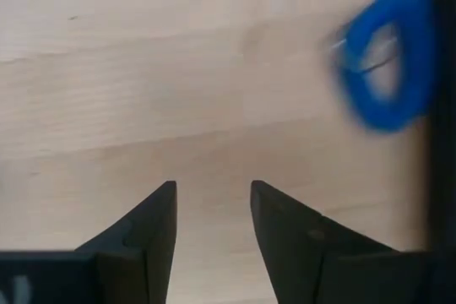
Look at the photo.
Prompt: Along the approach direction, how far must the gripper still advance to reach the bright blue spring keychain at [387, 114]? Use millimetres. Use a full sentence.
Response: To be level with the bright blue spring keychain at [387, 114], the gripper must still advance 24 millimetres.

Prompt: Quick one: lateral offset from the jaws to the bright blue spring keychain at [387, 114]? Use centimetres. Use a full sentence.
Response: Lining my fingers up with the bright blue spring keychain at [387, 114] takes a sideways move of 8 centimetres to the right.

